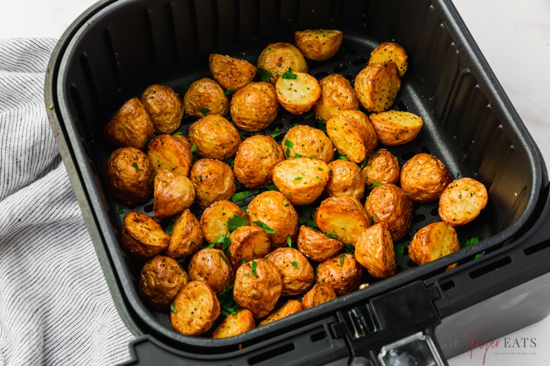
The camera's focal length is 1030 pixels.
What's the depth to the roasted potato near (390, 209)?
64.6 centimeters
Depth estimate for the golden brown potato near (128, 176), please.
64.5 centimeters
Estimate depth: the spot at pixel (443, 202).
65.3 centimeters
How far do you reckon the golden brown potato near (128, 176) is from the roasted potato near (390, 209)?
16.6 centimeters
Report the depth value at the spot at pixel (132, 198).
65.8 centimeters
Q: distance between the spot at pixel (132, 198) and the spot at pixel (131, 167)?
2.3 centimeters
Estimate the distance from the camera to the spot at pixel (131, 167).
64.4 centimeters
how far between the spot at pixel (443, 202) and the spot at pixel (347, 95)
10.0 centimeters
